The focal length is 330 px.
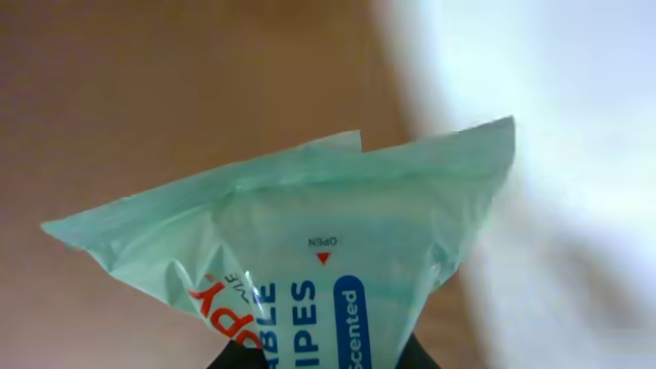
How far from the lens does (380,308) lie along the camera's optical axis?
6.4cm

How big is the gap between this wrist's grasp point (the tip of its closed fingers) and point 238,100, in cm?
16.6

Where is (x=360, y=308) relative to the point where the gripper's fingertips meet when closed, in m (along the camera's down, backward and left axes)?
(-0.010, 0.031, -0.007)

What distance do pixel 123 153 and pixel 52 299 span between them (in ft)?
0.30

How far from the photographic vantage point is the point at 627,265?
227 millimetres

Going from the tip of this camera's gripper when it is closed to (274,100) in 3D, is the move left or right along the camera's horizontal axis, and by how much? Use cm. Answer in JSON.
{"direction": "left", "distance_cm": 3.7}

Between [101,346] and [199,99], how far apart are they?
0.16 m

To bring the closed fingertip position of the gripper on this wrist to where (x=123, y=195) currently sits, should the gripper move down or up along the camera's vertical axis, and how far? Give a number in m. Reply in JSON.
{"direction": "up", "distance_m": 0.028}

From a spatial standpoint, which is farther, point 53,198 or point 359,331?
point 53,198

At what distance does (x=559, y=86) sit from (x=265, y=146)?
197 mm

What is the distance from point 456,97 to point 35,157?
0.29 m

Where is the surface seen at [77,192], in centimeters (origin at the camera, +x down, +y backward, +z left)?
(0.4, -18.6, 14.2)

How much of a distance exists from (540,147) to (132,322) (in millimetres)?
302

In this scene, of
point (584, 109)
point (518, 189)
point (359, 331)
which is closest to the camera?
point (359, 331)

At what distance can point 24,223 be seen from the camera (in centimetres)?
17.7

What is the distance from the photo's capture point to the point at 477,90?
0.858ft

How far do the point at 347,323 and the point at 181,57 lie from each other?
198mm

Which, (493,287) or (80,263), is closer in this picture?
(80,263)

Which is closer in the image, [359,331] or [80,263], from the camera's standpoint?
[359,331]

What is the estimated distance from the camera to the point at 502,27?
0.22m

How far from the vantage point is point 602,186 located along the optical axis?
21.8cm

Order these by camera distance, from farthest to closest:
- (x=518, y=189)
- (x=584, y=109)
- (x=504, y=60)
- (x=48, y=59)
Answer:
(x=518, y=189), (x=504, y=60), (x=584, y=109), (x=48, y=59)

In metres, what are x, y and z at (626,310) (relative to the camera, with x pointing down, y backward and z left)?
(0.091, -0.242, -0.219)

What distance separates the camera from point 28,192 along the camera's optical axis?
0.18 meters

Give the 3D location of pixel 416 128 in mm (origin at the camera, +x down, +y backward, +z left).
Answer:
(-50, -295, -78)

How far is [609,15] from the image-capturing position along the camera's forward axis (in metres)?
0.18

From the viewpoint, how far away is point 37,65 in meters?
0.17
